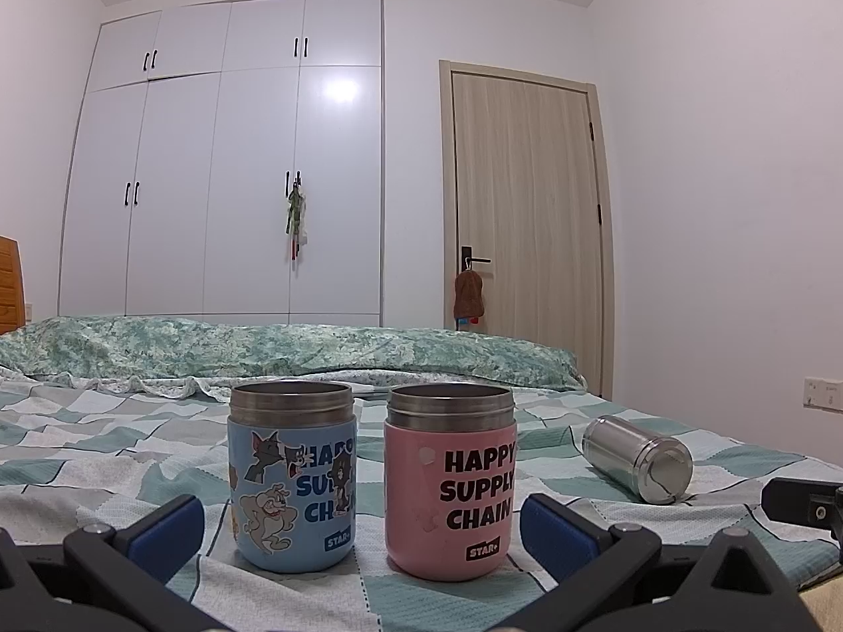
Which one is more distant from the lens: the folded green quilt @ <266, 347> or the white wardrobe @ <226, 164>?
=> the white wardrobe
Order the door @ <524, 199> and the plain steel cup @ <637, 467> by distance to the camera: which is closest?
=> the plain steel cup
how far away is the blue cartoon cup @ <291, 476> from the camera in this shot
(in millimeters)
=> 277 millimeters
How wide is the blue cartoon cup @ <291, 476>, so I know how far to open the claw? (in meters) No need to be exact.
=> 0.08 meters
